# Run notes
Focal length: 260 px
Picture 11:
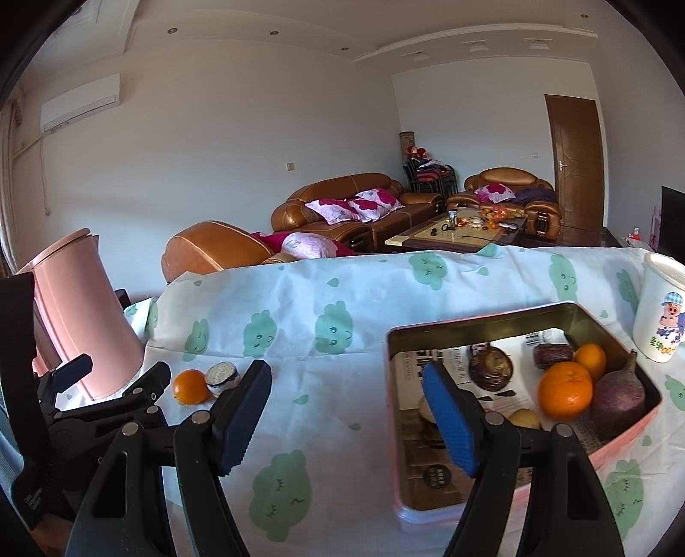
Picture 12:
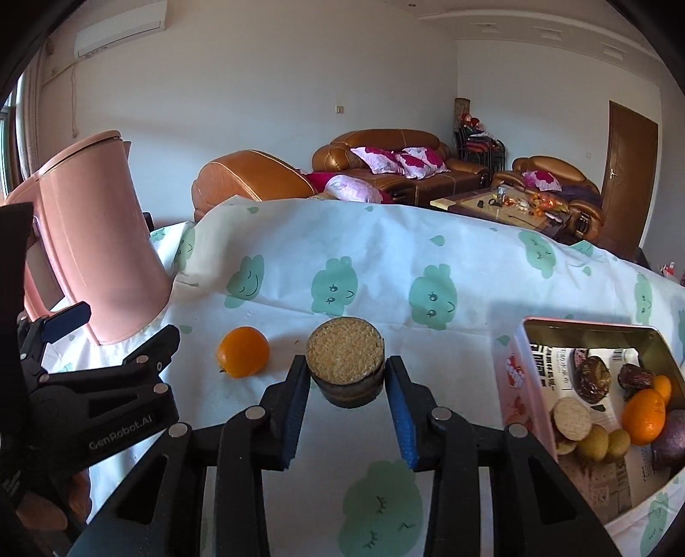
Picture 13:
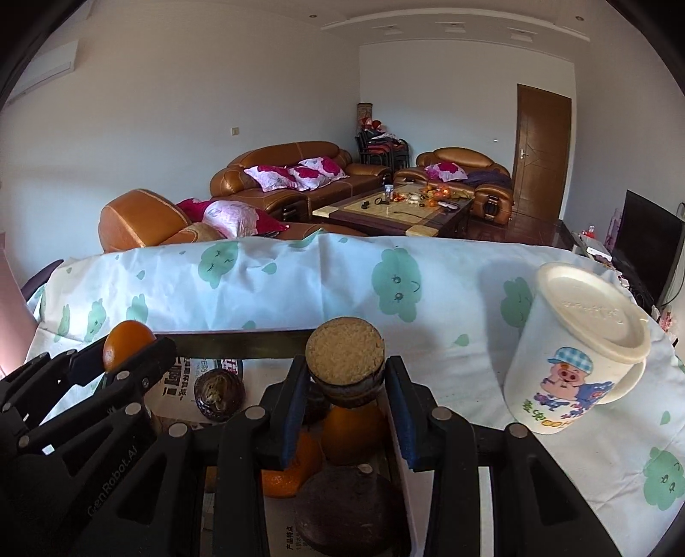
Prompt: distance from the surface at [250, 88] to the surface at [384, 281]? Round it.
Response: Around 123 inches, point to point.

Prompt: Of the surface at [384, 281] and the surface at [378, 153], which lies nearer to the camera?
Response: I'd say the surface at [384, 281].

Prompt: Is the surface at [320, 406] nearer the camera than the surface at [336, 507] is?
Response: Nope

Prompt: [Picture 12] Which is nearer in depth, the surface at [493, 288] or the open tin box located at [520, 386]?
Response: Pretty sure it's the open tin box located at [520, 386].

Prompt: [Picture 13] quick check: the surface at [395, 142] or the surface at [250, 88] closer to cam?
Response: The surface at [250, 88] is closest.

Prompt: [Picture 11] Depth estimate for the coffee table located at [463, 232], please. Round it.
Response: Looks like 65 inches.

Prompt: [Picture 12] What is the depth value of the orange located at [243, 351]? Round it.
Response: The orange located at [243, 351] sits about 7 inches away.

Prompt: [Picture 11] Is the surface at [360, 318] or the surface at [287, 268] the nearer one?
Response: I'd say the surface at [360, 318].

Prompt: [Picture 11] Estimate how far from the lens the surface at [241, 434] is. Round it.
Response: Around 3 inches.

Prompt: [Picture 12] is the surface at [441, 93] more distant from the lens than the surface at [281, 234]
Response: Yep

